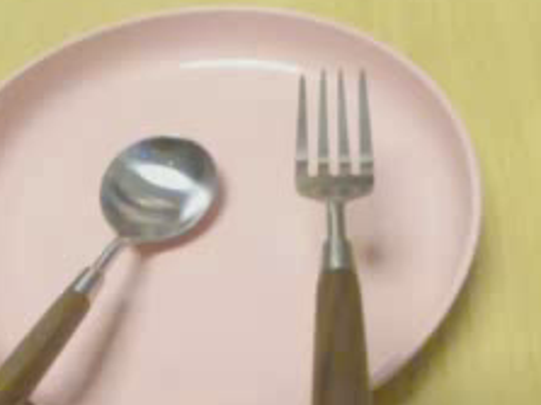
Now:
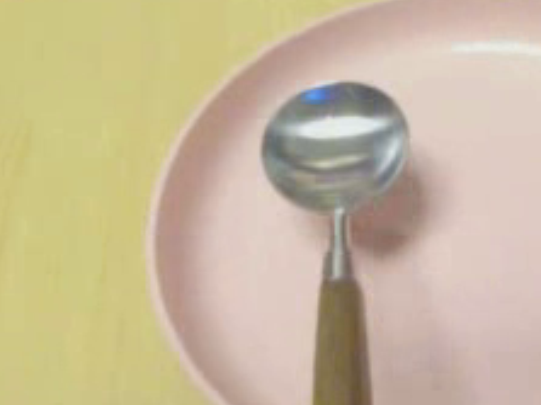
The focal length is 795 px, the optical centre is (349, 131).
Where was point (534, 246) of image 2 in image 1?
[238, 251]
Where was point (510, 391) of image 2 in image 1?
[169, 368]
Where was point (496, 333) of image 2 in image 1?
[177, 317]
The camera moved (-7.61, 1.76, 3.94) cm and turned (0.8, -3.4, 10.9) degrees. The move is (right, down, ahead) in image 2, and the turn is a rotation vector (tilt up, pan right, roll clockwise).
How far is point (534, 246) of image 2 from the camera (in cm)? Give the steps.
Same point in image 1: (238, 251)
Lens distortion: too large to triangulate
Estimated depth ~ 26.0 cm
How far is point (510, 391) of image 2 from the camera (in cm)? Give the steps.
Same point in image 1: (169, 368)
Lens distortion: too large to triangulate
Estimated depth ~ 22.3 cm
